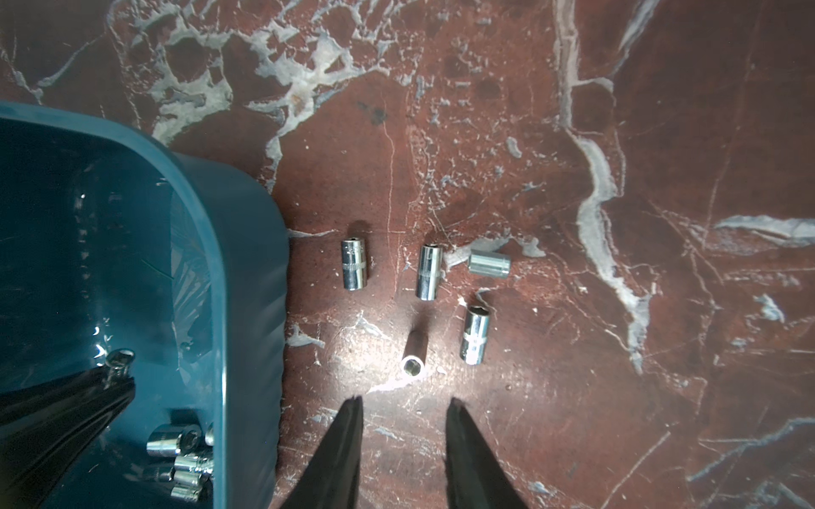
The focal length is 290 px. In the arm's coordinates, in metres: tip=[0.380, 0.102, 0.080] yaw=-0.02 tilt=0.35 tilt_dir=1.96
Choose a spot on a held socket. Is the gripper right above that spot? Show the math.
Held socket: at (119, 359)
Spot straight below the gripper: (417, 341)
Error right in the image ≈ -0.171 m
Error up in the image ≈ -0.017 m
Image right, in the arm's axes = (cos(yaw), sin(yaw)) = (cos(-0.02), sin(-0.02)) = (1.000, -0.020)
Image up, in the arm's axes = (-sin(yaw), cos(yaw)) = (0.020, 1.000)
Move = error right * image right + error up * image up = -0.171 * (1.000, -0.020) + (-0.017) * (0.020, 1.000) = (-0.171, -0.014) m
New position = tip + move = (0.380, 0.102) + (-0.171, -0.014) = (0.209, 0.088) m
Length of the move = sqrt((-0.171)^2 + (-0.014)^2) = 0.172 m
Lined up (within 0.02 m)? 0.172 >= 0.02, so no
